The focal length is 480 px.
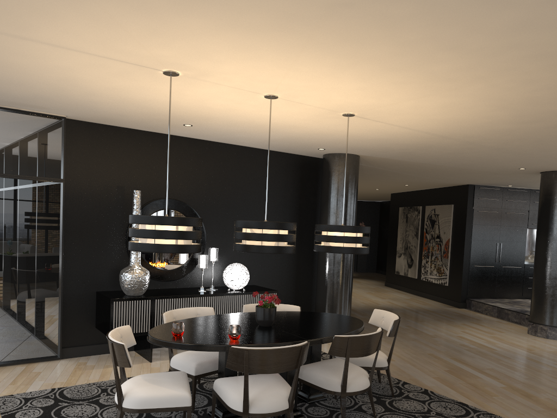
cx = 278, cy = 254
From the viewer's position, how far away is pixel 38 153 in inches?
206

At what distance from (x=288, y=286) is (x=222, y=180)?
75.7 inches

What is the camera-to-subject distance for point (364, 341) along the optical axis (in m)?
3.87

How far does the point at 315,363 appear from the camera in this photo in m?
4.25

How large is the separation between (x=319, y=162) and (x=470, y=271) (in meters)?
5.06

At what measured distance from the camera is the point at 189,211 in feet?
20.6

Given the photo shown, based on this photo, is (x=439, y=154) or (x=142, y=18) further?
(x=439, y=154)

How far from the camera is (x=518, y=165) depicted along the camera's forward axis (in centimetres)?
734

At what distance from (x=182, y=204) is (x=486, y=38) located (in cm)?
433

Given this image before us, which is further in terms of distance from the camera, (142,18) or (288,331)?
(288,331)

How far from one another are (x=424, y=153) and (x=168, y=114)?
358 centimetres

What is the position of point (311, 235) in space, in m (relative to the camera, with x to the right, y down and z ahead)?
(0.53, -0.30, 7.56)

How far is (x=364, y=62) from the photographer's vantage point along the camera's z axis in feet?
10.3

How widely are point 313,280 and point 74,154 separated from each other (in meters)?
3.93

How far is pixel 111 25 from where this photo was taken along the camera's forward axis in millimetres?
2729

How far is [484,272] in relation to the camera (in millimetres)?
10688

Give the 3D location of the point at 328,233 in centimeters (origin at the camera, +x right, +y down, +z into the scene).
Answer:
(47, -20, 453)

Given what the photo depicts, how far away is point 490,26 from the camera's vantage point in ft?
8.25

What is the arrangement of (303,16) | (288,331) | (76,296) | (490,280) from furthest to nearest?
(490,280) > (76,296) > (288,331) > (303,16)

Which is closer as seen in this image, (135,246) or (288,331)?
(135,246)

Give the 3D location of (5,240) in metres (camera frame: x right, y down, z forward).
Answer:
(-2.91, -0.16, 5.11)

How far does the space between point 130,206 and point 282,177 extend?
2.34 metres

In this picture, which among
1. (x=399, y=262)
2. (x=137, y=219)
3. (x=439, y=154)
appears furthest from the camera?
(x=399, y=262)
